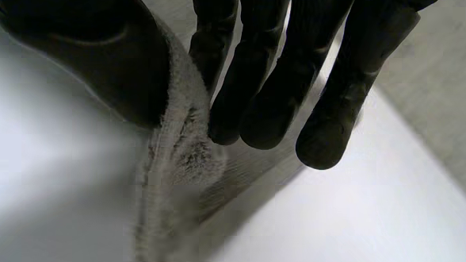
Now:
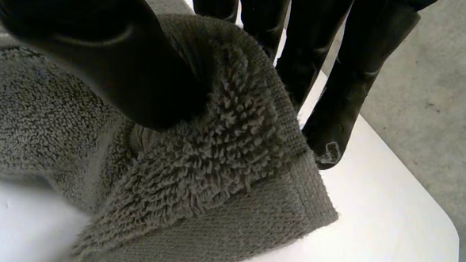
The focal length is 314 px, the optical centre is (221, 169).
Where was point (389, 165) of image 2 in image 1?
[458, 206]
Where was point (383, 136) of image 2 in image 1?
[445, 167]
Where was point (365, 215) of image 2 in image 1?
out of view
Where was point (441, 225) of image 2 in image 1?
out of view
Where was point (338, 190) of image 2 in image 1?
[410, 251]
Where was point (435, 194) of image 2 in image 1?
out of view
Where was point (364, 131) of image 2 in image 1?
[425, 160]
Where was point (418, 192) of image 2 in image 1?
out of view
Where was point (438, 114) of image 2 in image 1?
out of view
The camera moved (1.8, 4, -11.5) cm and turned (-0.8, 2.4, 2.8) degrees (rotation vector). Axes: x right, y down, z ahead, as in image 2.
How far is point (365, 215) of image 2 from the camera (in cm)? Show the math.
In image 1: out of view, so can't triangulate
Depth: about 43.9 cm
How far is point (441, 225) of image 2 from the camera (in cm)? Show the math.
In image 1: out of view, so can't triangulate
Depth: about 59.1 cm
